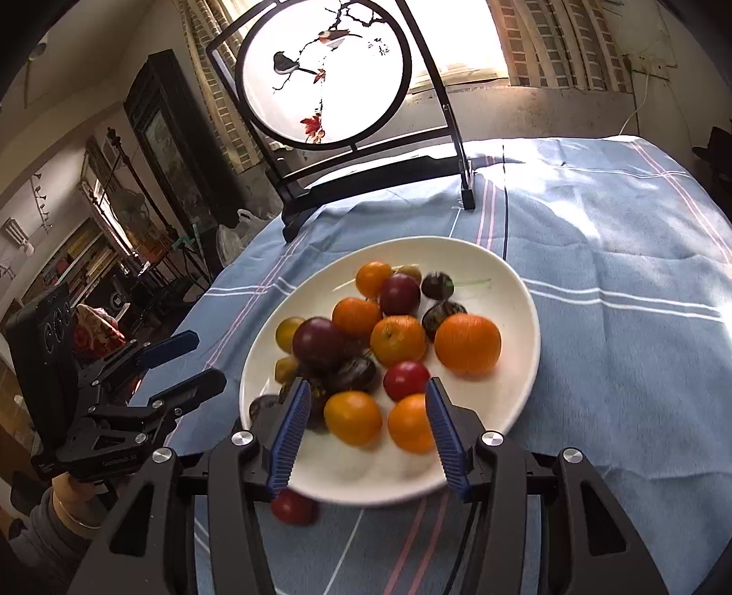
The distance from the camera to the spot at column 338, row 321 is 23.8 cm.
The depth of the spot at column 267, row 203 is 143.1 cm.
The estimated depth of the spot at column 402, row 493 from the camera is 12.4 cm.
